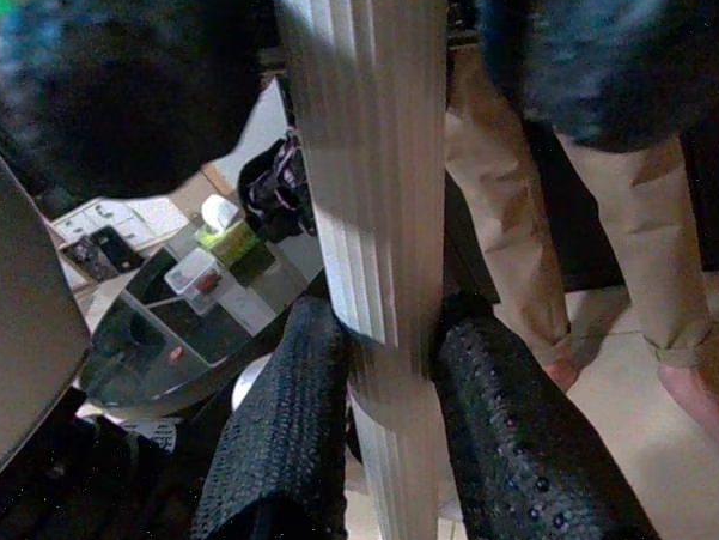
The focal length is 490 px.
Relative to the camera, the spot at pixel (464, 486) sits at a depth of 6.8 centimeters.
Between the spot at pixel (235, 255) and the spot at pixel (315, 102), the lens is nearest to the spot at pixel (315, 102).
Out of the spot at pixel (494, 396) and the spot at pixel (188, 299), closest to the camera is the spot at pixel (494, 396).
Along the camera's viewing axis, the spot at pixel (718, 365) is 77.1 centimeters out.
From the spot at pixel (235, 255) to the spot at pixel (315, 102) it is 101.4 centimeters.
The camera sees the spot at pixel (550, 539) at a depth of 5.3 centimeters.
